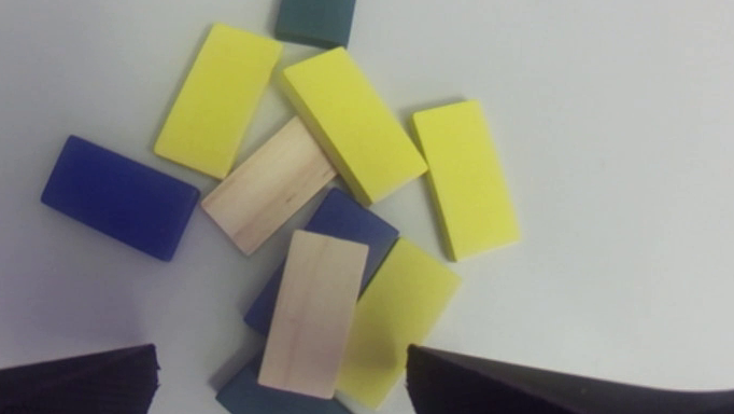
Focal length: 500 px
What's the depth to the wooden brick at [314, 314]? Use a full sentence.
The wooden brick at [314, 314] has a depth from the camera of 12 centimetres.

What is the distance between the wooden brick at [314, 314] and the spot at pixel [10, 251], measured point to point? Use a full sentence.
The Euclidean distance from the wooden brick at [314, 314] to the spot at pixel [10, 251] measures 9 centimetres.

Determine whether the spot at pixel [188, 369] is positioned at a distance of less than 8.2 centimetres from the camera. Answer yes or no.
no

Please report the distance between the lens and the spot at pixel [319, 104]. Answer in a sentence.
The distance between the camera and the spot at pixel [319, 104] comes out to 12 centimetres.

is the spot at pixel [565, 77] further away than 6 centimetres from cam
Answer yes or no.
yes

